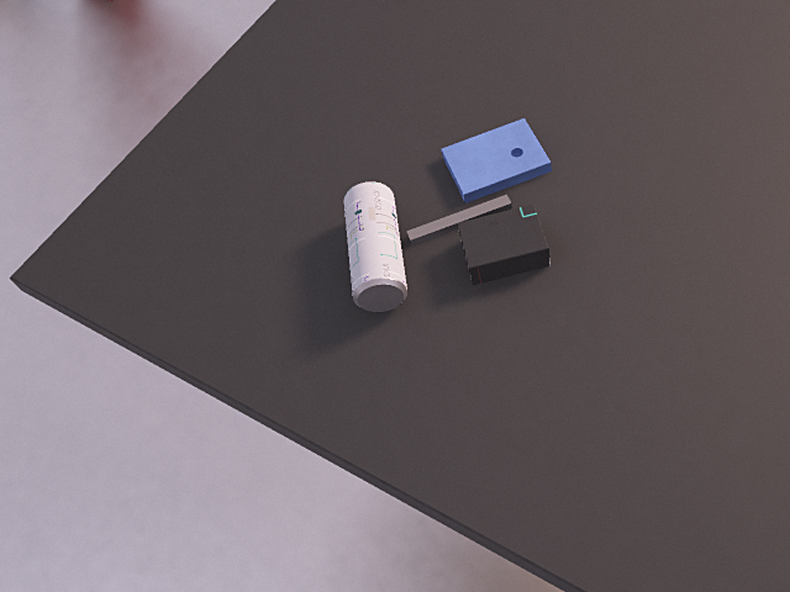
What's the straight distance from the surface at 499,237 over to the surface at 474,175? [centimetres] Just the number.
10
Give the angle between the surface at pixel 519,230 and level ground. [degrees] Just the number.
0
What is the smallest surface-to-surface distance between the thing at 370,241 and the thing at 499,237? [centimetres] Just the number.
6
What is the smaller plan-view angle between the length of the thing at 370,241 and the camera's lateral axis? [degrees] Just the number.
84
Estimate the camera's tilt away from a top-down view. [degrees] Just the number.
37
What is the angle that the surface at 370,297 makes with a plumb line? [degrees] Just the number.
0
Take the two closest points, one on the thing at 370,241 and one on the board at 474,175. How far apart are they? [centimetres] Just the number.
7
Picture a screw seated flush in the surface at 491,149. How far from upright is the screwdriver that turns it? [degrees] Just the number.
0
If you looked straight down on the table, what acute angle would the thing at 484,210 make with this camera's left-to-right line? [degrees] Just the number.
17
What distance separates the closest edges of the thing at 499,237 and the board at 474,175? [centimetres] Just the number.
5
